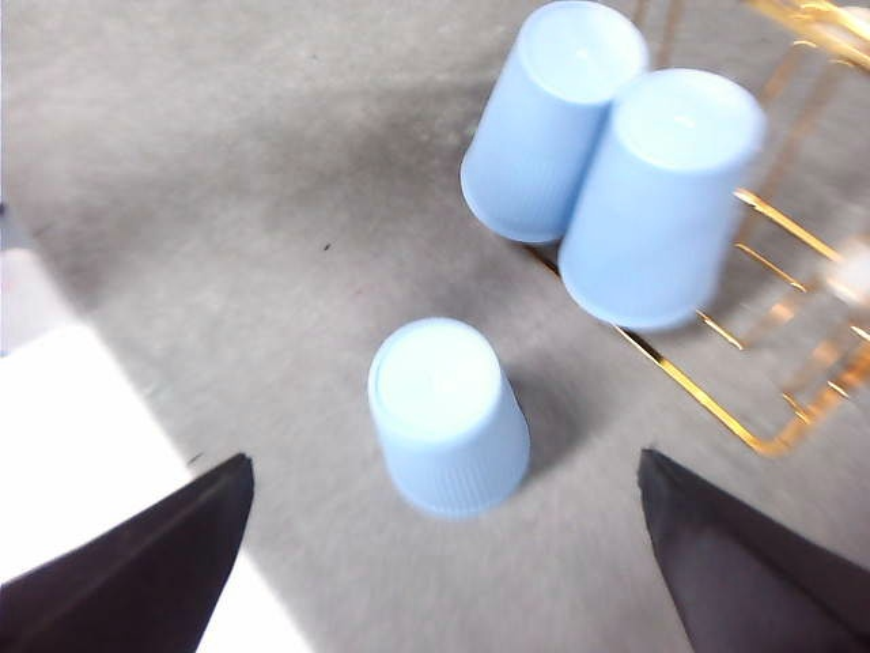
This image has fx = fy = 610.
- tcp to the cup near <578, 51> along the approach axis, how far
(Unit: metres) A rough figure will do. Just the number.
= 0.19
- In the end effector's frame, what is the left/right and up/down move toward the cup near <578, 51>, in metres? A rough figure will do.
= 0.06 to the right / 0.09 up
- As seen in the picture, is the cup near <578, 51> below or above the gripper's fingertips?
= above
